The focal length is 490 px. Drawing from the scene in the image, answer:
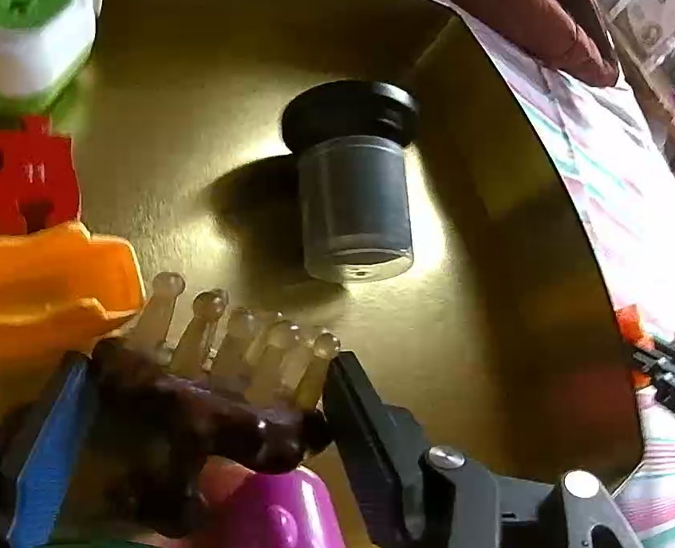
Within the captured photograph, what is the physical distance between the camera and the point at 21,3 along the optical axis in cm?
12.7

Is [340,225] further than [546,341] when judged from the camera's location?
No

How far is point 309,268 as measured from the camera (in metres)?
0.191

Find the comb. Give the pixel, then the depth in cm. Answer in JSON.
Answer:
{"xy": [219, 383], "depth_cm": 10.7}

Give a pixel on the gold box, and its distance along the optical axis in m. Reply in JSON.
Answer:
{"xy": [499, 231], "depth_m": 0.270}

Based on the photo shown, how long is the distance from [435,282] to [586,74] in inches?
16.88

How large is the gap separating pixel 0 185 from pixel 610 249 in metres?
0.445

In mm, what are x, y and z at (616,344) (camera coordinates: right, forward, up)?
(138, 209, -36)

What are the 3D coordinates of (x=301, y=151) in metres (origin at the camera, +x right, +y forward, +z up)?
(-0.014, 0.192, 0.048)

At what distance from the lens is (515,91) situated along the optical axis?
1.353 ft

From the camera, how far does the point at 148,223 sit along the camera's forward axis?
170 millimetres

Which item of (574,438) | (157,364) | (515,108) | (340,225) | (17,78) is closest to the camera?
(157,364)

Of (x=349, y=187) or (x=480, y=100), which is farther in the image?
(x=480, y=100)

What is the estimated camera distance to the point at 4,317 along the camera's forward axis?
0.342 ft

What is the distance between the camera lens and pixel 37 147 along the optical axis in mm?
133

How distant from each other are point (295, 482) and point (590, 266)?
0.575ft

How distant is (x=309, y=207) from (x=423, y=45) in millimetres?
175

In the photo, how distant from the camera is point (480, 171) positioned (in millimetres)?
277

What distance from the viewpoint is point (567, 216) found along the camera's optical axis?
23.2cm

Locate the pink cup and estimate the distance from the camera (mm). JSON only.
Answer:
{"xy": [283, 542], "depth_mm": 113}
